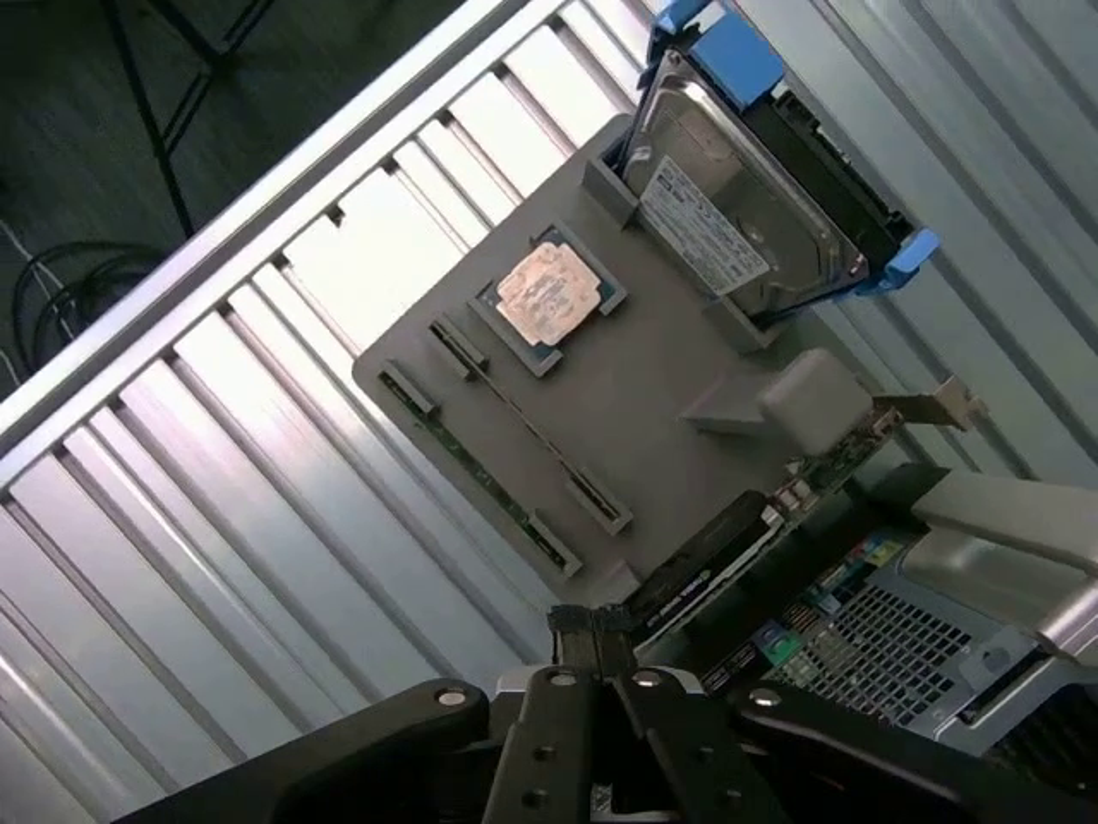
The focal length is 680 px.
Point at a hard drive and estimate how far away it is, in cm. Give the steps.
Pixel: (729, 210)
Edge pixels: (640, 112), (809, 302)
Apparent size = sqrt((809 - 640)^2 + (302 - 112)^2) = 254 px
Actual size ≈ 10.0 cm
Depth = focal length * actual size / apparent size = 680 * 10.0 / 254 = 26.8 cm
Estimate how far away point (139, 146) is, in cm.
117.6
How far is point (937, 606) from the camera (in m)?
0.273
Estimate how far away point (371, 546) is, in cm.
37.2
